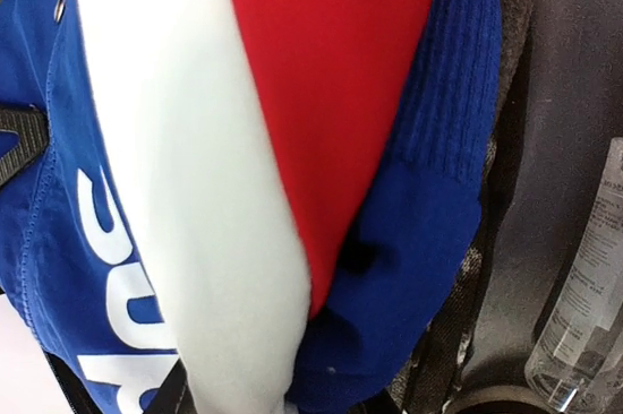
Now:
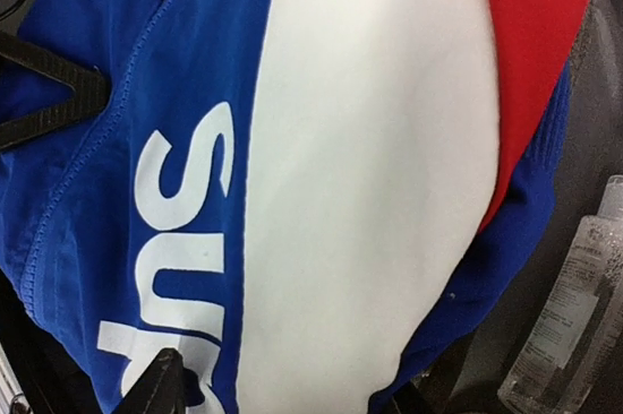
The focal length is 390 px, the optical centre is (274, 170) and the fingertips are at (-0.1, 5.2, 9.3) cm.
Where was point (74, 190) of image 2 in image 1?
[36, 237]
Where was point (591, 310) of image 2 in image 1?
out of view
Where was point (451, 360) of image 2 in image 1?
[440, 348]
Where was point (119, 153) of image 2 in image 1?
[61, 193]
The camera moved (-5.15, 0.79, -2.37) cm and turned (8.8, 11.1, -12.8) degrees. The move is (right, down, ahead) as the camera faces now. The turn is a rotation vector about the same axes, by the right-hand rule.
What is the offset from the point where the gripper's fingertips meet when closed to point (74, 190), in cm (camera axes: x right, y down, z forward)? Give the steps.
Match in image 1: (36, 237)
Lens distortion: too large to triangulate
Estimated depth ≈ 13.5 cm
Right of the camera ≈ -7.6 cm
Down from the camera ≈ 0.8 cm
Offset = (right, down, depth) - fingertips = (-7.6, 0.8, 13.5) - (-0.1, 5.2, 9.3) = (-7.5, -4.4, 4.2) cm
Would closing now pinch that exact spot? no
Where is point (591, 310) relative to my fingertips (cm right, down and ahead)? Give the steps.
Match in image 1: out of view, so can't triangulate
Estimated depth ≈ 11.8 cm
Right of the camera ≈ 13.3 cm
Down from the camera ≈ 5.9 cm
Offset = (right, down, depth) - fingertips = (13.3, 5.9, 11.8) - (-0.1, 5.2, 9.3) = (13.4, 0.7, 2.5) cm
Would closing now pinch that exact spot? no
